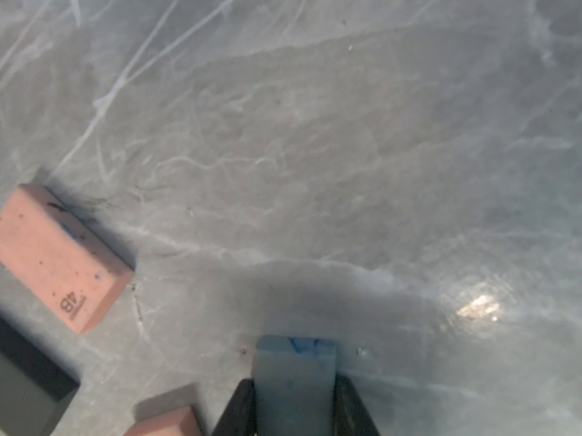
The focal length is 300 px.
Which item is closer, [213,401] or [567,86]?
[567,86]

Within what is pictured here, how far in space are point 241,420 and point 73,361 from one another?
7.7cm

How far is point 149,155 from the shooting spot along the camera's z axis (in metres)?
0.10

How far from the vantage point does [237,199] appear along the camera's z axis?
0.10 m

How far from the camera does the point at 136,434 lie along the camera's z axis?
100 millimetres

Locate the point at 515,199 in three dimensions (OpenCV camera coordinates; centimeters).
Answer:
(6.5, -0.5, 8.5)

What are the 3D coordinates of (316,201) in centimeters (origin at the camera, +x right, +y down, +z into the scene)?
(0.8, -0.5, 9.4)

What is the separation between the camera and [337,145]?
92 millimetres

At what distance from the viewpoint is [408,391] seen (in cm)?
9.3

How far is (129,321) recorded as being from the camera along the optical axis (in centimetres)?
10.6

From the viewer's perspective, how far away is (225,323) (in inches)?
3.97

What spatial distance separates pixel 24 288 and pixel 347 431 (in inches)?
4.85

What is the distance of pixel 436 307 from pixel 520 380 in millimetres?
32

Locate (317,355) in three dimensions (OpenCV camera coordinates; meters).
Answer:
(0.008, 0.038, 0.087)

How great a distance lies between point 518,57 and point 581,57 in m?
0.02

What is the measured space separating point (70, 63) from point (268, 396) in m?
0.12

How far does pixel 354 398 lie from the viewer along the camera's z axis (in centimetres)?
8.1

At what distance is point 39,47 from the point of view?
10.4 cm

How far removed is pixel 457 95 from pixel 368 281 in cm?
5.7
